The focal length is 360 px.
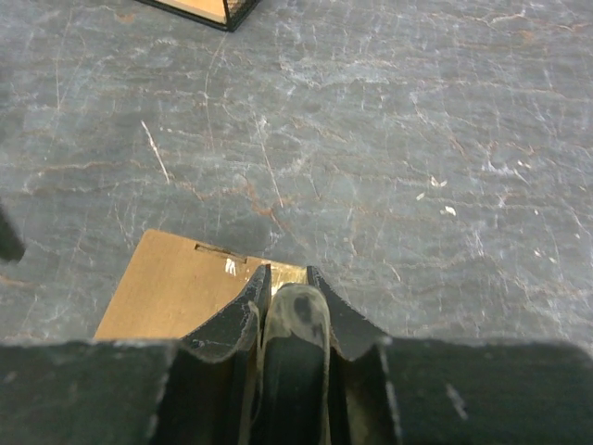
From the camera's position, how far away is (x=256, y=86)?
0.316 metres

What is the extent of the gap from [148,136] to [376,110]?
0.189 m

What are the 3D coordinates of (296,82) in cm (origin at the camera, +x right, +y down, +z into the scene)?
(0.2, -12.4, 31.8)

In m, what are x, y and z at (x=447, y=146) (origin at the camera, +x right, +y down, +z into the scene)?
(0.122, -0.061, 0.288)

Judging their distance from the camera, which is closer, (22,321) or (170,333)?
(170,333)

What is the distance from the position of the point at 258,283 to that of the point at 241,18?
312 mm

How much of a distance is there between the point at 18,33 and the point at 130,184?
0.219 metres

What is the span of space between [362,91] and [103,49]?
0.245 m

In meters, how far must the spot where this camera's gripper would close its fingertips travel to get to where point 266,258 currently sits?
0.102

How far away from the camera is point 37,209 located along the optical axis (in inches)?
10.49

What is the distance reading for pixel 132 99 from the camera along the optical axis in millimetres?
310

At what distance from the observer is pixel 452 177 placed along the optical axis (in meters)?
0.276

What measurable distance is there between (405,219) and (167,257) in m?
0.164

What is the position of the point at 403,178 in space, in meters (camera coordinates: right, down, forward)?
(0.083, -0.034, 0.276)

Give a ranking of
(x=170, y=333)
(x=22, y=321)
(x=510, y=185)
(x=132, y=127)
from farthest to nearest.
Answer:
(x=132, y=127), (x=510, y=185), (x=22, y=321), (x=170, y=333)

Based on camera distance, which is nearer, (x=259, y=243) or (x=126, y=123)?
(x=259, y=243)

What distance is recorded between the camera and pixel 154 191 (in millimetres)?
272

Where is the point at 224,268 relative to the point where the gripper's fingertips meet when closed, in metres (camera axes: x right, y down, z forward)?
(-0.035, 0.003, 0.044)

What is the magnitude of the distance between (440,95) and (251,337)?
0.296 meters

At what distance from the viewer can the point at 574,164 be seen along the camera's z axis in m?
0.281

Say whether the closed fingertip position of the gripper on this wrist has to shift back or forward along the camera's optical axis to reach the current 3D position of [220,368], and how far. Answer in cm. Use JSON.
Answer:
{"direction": "back", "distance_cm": 9.0}

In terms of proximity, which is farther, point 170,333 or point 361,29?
point 361,29

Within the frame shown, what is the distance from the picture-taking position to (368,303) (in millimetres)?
236

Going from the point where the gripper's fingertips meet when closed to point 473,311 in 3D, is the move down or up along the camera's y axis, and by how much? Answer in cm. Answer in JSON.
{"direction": "down", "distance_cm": 3.7}

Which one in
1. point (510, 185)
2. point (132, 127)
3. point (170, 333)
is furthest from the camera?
point (132, 127)

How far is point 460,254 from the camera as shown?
250 mm

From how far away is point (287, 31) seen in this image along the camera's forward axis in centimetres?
34.5
